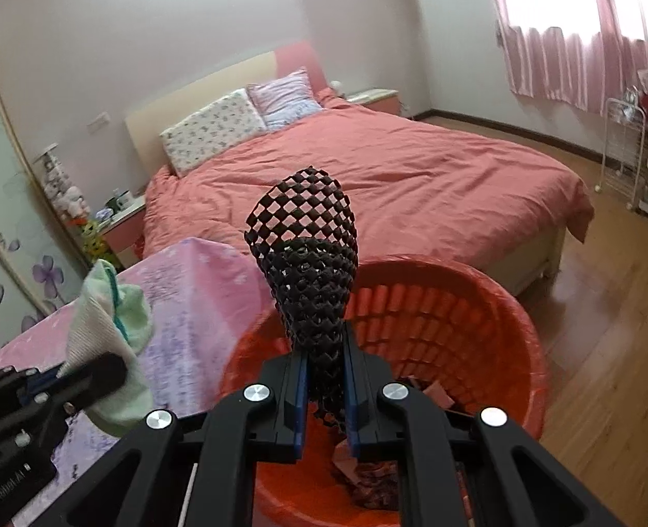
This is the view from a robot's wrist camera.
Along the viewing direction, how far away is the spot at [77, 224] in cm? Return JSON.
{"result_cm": 175}
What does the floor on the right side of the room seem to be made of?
It looks like wood or a wood-effect laminate.
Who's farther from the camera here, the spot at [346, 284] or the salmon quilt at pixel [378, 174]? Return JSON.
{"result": "salmon quilt at pixel [378, 174]"}
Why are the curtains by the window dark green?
They aren't green; they're pink.
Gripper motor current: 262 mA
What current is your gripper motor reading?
My gripper motor current reads 262 mA.
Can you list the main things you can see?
Bed, pillows, basket, black woven object, cloth, nightstands, curtains, wire rack
